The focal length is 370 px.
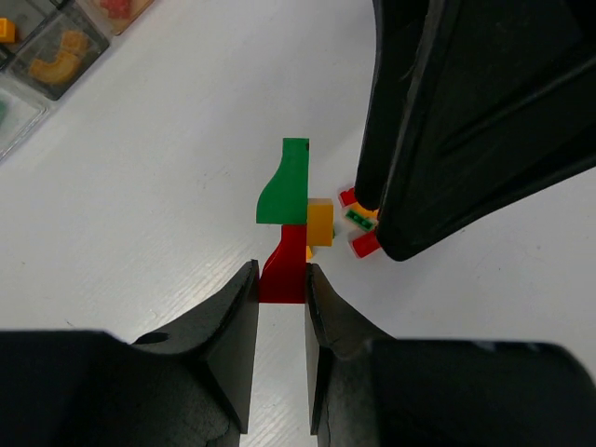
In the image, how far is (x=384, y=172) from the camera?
0.546 ft

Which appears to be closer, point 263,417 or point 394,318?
point 263,417

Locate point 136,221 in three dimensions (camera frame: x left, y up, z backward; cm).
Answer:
(13.9, 0.4, -31.5)

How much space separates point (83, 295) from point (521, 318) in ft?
1.24

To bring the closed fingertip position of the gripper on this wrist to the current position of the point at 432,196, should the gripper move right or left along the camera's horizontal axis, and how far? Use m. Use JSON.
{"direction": "right", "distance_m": 0.046}

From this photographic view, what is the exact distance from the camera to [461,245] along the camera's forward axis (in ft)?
1.04

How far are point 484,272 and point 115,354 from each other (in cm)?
33.4

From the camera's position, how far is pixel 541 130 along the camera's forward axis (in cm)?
9.4

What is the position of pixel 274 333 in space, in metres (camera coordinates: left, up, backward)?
(0.005, -0.023, -0.077)

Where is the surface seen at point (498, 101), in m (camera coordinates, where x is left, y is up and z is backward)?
(-0.051, 0.032, -0.092)

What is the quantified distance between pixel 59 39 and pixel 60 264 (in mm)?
181

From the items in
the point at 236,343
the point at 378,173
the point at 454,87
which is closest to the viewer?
the point at 236,343

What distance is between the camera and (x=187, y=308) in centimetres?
31.0

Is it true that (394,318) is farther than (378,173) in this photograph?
Yes

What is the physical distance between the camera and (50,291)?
12.19 inches

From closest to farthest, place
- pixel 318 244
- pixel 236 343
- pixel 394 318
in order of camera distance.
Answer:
1. pixel 236 343
2. pixel 318 244
3. pixel 394 318

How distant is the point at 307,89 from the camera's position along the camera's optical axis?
32.5 cm

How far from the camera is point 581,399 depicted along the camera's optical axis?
34 millimetres

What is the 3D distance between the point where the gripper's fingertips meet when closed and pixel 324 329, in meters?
0.07

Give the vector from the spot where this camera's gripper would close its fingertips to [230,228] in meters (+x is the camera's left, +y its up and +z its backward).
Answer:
(0.051, 0.015, -0.166)

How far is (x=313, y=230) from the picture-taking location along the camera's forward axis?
0.14 meters

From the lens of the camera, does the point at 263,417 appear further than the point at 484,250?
No

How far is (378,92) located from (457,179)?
2.68 inches

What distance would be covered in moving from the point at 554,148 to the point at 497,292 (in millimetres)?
254

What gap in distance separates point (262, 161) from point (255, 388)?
0.886 ft

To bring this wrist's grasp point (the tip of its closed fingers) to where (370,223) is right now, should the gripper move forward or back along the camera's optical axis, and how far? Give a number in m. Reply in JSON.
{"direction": "forward", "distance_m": 0.153}

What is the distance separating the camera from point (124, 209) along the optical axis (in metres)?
0.32
